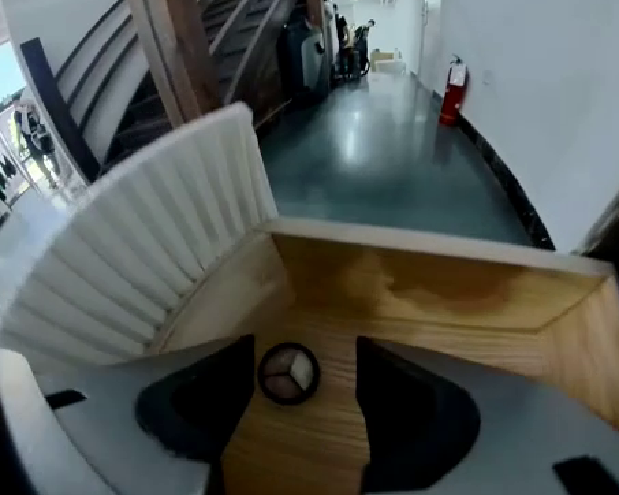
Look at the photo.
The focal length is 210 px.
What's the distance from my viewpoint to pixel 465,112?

It's roughly 968 mm from the lens.

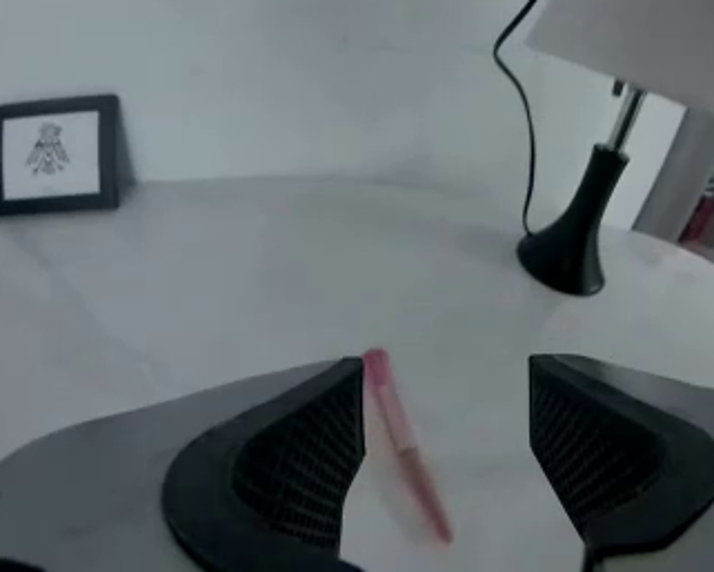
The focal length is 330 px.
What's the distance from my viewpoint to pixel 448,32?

It's roughly 312 mm from the lens.

